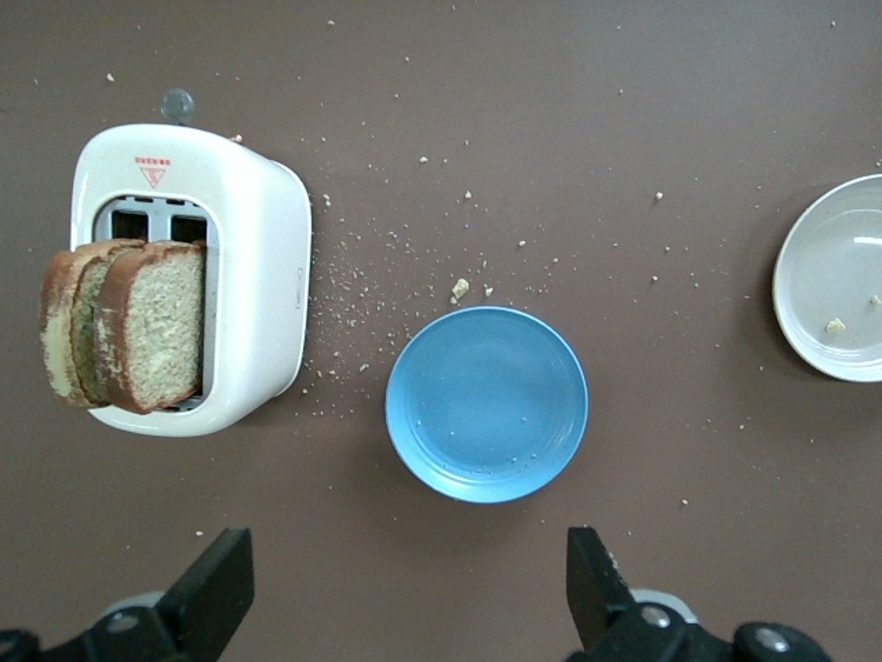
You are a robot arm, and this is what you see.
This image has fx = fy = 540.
How far ahead of the fingertips, along the approach axis, is the blue plate seen at (488, 403)?
=> About 0.375m.
Say whether the arm needs to shift left or right to align with the white toaster seen at (234, 261).
=> From what I can see, left.
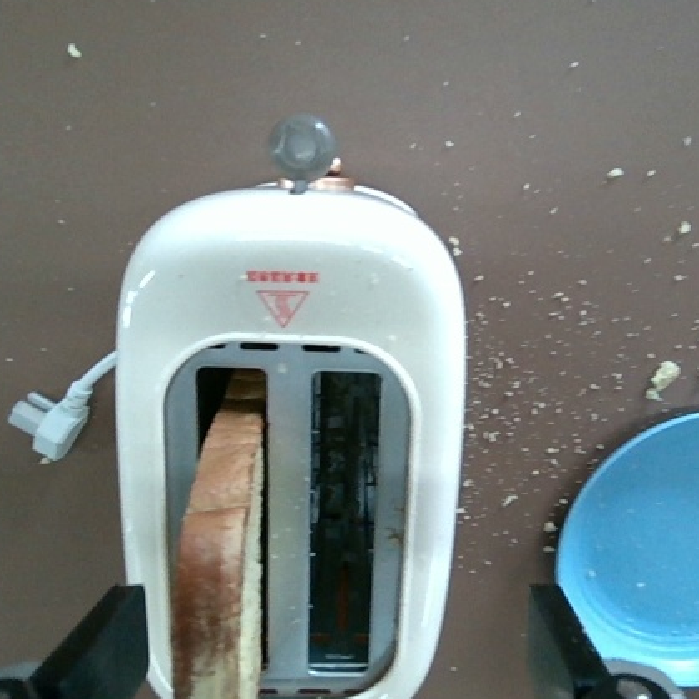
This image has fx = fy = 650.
How far ahead of the fingertips, along the approach axis, is the white toaster seen at (293, 273)?
=> About 0.059m.
Say whether the arm needs to shift left or right to align with the white toaster seen at (293, 273).
=> From what I can see, left.
